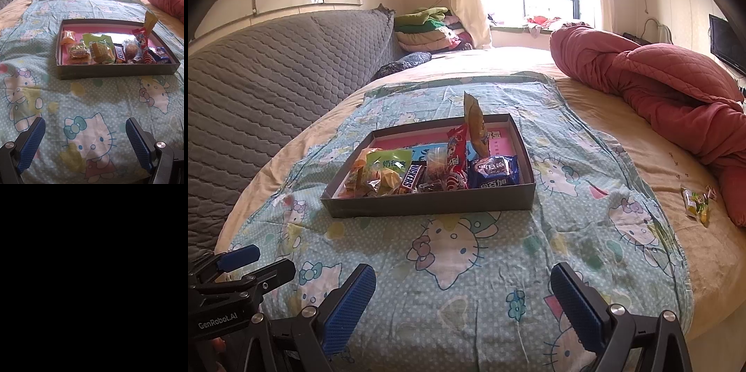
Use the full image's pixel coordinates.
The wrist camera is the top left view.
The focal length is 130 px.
At what distance from the camera does the surface at <26, 8> appear, in inches? Number only. Answer: 18.5
How much distance lies between the surface at <116, 141> and the surface at <68, 164>, point to point, in inches? Number only. Answer: 3.1
The surface at <91, 160> vs the surface at <52, 80>: is the first one nearer the camera? Reply YES or NO. Answer: YES
